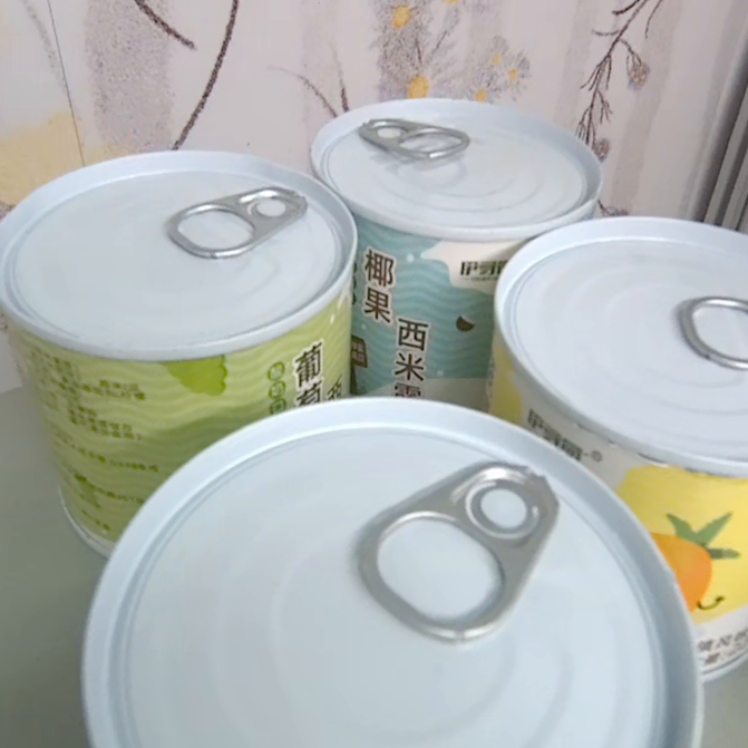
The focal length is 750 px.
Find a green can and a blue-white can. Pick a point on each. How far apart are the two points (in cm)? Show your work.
Green can: pixel (171, 269), depth ≈ 15.4 cm
Blue-white can: pixel (453, 176), depth ≈ 18.9 cm
Offset across the image ≈ 6.7 cm
Depth offset = 18.9 − 15.4 = 3.5 cm
Straight-line distance = √(offset across the image² + depth offset²) = √(6.7² + 3.5²) = 7.6 cm
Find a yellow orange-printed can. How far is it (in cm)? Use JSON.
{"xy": [690, 357], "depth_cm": 14.0}
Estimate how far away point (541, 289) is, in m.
0.15
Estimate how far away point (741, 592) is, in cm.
14.0
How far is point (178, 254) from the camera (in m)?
0.16
